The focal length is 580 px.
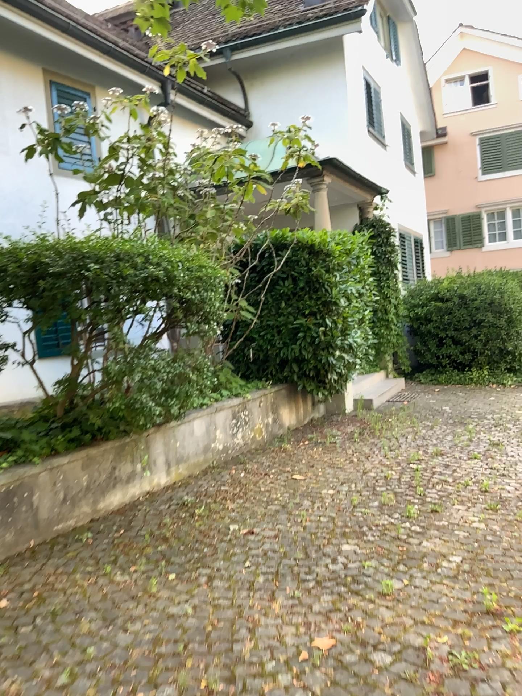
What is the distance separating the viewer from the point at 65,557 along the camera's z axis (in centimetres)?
337

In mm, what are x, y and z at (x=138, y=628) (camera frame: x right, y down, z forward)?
(-533, 1265, 2557)

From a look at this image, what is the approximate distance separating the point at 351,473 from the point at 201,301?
76.4 inches

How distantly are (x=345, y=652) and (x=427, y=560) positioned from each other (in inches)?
41.2

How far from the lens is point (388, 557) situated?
10.7ft

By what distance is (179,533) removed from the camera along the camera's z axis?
12.2ft

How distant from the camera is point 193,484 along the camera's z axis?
15.7 ft

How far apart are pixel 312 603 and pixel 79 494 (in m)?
1.99

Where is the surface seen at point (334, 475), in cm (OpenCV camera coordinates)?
(63, 114, 489)

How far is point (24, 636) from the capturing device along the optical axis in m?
2.50

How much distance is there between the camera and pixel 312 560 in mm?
3252

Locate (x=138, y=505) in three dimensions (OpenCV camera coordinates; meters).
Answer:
(-0.90, 1.23, 4.31)

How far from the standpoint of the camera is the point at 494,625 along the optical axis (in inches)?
98.0

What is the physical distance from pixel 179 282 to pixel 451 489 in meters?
2.56

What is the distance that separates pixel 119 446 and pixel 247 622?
7.10ft

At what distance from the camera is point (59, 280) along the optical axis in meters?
3.71

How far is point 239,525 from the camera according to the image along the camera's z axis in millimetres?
3840
